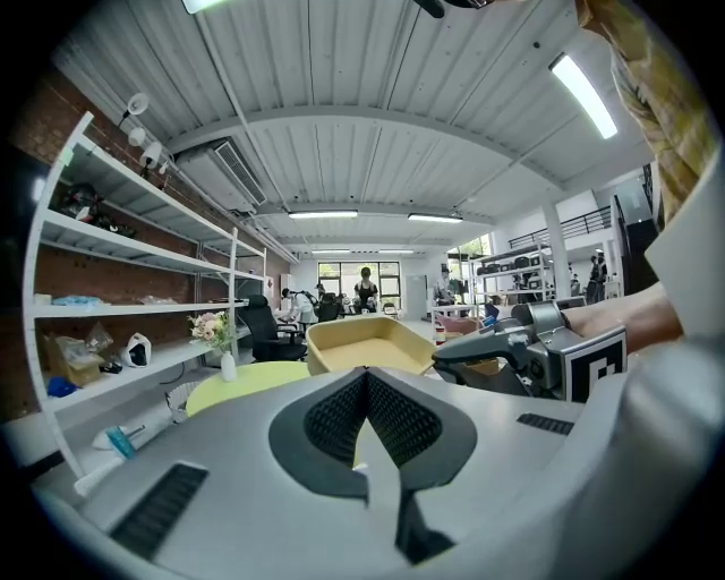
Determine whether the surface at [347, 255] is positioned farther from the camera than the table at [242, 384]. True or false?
True.
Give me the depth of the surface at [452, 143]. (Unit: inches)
Close to 68.9 inches.
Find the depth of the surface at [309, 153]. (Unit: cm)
Its depth is about 192.9 centimeters.
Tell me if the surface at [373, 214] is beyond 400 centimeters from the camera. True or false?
False.
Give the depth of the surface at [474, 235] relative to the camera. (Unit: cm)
I'd say 507.2 centimeters.
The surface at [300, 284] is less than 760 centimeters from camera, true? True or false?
True.
